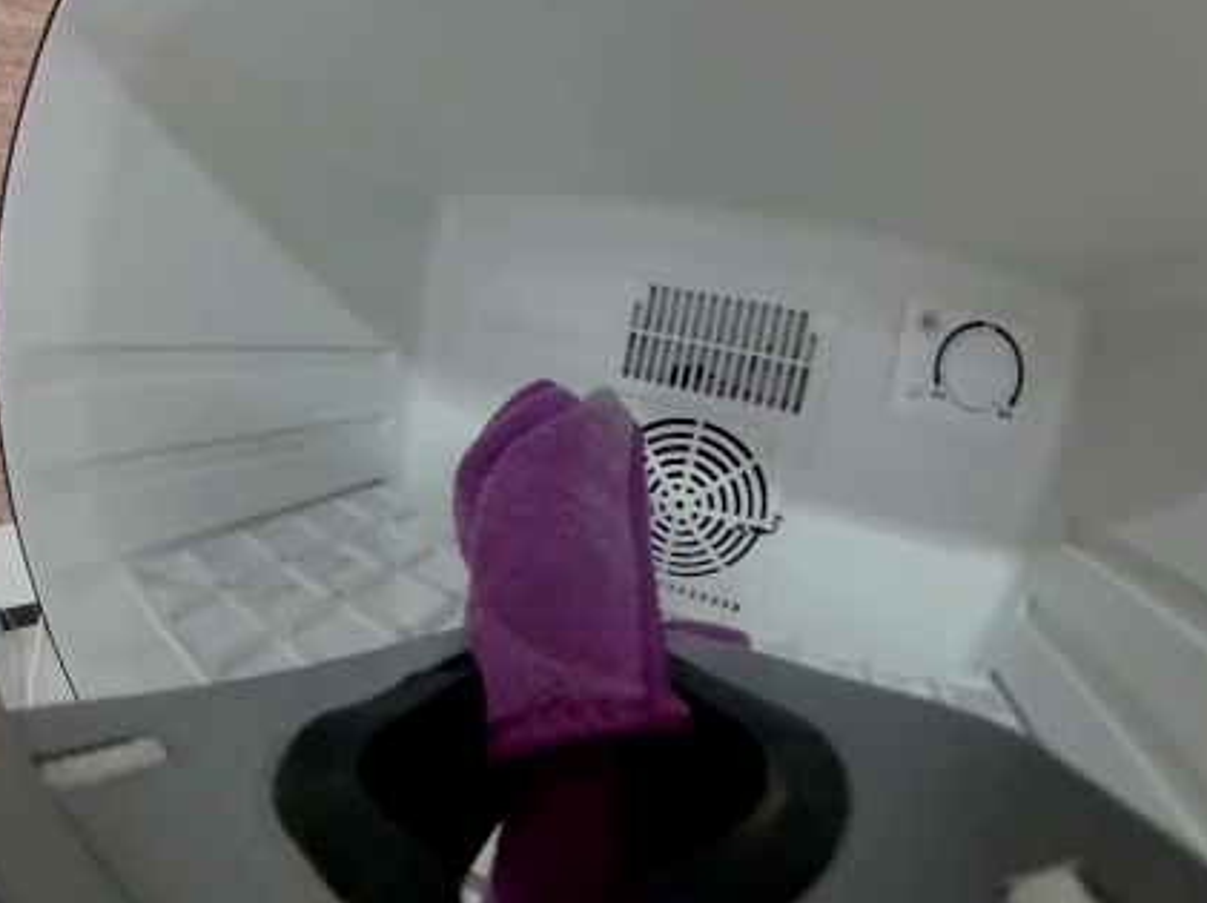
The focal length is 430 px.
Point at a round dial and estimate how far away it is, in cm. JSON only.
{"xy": [967, 359], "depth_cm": 13.9}
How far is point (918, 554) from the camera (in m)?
0.153
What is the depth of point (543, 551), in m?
0.093
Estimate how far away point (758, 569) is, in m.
0.183
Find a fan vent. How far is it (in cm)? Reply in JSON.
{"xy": [712, 345], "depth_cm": 18.6}
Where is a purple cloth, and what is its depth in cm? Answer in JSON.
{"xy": [551, 517], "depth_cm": 9.6}
